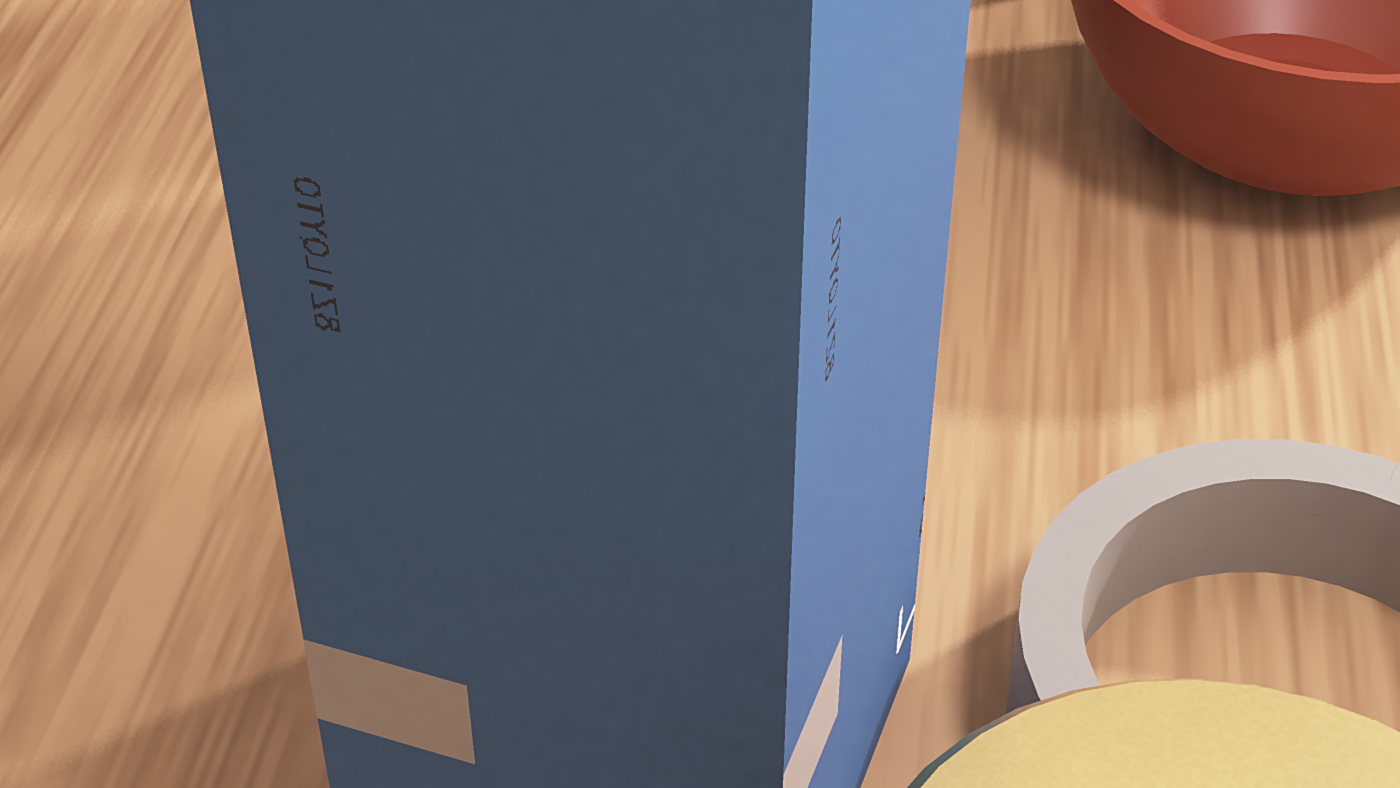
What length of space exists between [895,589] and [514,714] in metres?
0.074

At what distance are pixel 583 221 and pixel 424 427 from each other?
1.79 inches

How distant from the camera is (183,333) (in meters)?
0.465

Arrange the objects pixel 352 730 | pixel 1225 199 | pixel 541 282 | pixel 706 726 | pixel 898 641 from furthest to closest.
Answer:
pixel 1225 199 → pixel 898 641 → pixel 352 730 → pixel 706 726 → pixel 541 282

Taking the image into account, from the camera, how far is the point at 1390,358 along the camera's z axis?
1.503ft

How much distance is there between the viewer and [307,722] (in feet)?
1.269

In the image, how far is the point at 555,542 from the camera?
0.290 m

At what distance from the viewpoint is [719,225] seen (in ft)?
0.807

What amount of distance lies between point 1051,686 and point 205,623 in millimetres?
152

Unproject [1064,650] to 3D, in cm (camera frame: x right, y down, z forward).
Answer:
(6.0, 4.2, 36.7)

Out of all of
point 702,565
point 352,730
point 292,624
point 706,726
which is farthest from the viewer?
point 292,624

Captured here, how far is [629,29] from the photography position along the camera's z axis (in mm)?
233

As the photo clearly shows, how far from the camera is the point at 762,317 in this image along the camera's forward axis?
9.94 inches

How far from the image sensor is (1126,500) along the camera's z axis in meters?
0.393

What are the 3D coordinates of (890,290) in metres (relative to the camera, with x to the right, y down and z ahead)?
(0.025, -0.014, 0.298)

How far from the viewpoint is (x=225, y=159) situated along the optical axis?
266mm

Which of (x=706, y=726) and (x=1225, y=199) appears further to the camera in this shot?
(x=1225, y=199)

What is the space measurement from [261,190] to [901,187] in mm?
82

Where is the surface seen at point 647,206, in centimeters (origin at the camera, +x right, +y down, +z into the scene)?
(-0.6, -2.1, 24.8)

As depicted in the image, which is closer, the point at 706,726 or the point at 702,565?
the point at 702,565

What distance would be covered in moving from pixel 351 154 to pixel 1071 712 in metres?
0.104

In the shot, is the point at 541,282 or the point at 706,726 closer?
the point at 541,282
